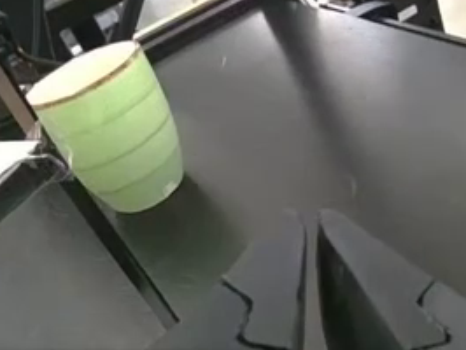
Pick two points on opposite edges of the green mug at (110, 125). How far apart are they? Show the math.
Real size ≈ 12.1 cm
Endpoints: (77, 58), (151, 206)
Size in pixels = √((151 − 77)² + (206 − 58)²) = 165 px
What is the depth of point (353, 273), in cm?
7.9
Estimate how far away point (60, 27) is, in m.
1.077
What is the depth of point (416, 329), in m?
0.063
